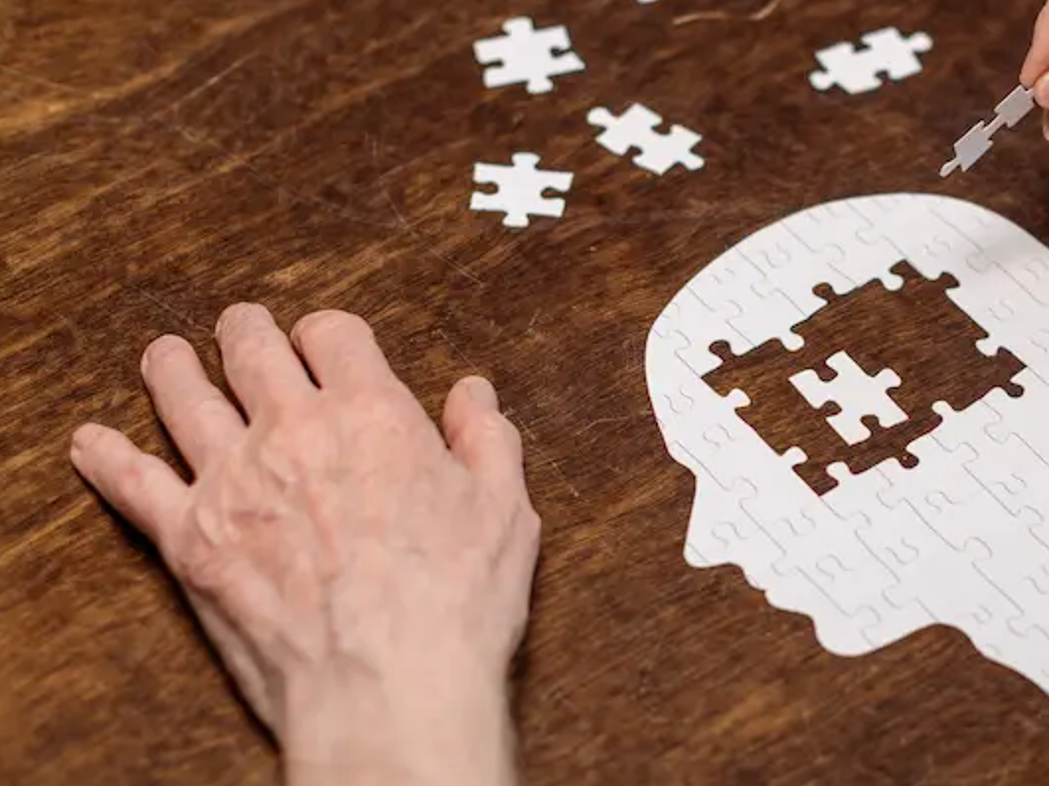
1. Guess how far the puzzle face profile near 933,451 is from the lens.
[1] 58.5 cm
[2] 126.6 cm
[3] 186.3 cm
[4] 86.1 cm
[4] 86.1 cm
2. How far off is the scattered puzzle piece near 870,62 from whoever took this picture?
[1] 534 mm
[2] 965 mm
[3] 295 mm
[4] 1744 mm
[2] 965 mm
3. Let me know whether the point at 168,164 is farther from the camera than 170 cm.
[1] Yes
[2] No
[2] No
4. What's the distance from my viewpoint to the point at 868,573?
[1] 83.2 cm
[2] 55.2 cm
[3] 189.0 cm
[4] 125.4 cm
[1] 83.2 cm
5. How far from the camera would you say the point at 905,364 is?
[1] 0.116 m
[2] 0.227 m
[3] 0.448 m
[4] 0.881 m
[4] 0.881 m
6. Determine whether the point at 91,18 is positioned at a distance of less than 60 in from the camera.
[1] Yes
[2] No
[1] Yes
